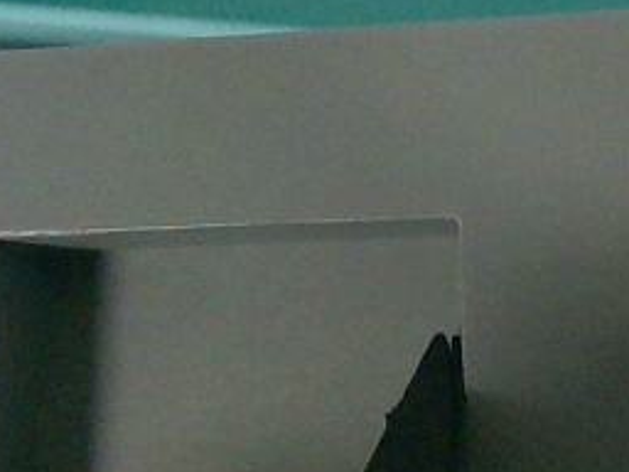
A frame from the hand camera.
Between the surface at (288, 342) and the surface at (605, 259), the more distant from the lens is the surface at (288, 342).
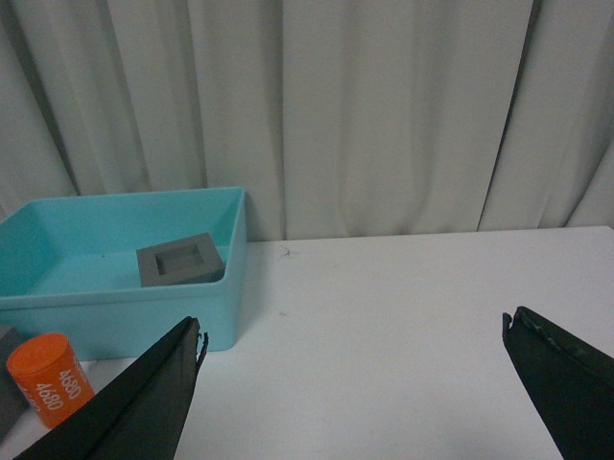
Between the orange cylinder near (48, 379) and the surface at (148, 188), the more distant from the lens is the surface at (148, 188).
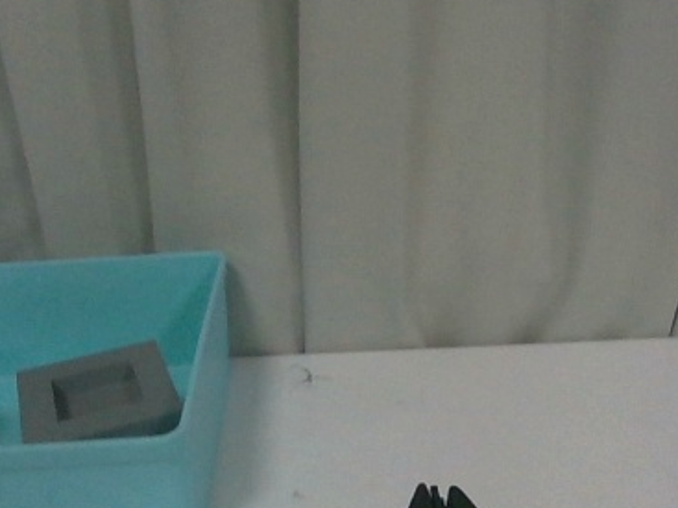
Between the surface at (396, 342) and the surface at (664, 6), the more distant from the lens is the surface at (396, 342).
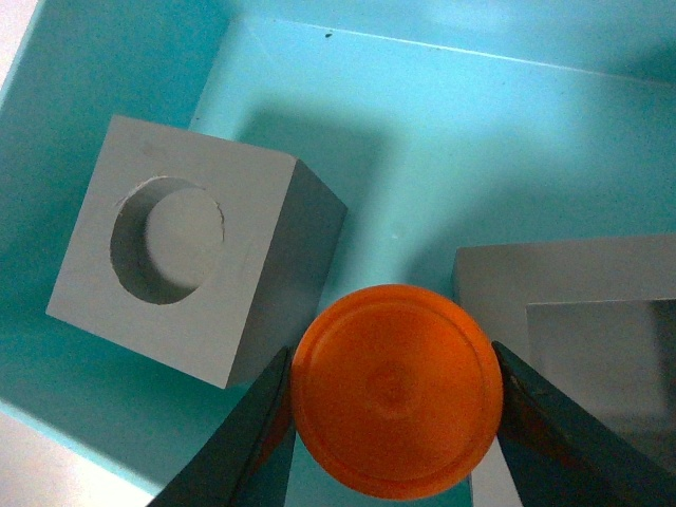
Between the surface at (454, 350) and the surface at (79, 156), the more distant from the lens is the surface at (79, 156).
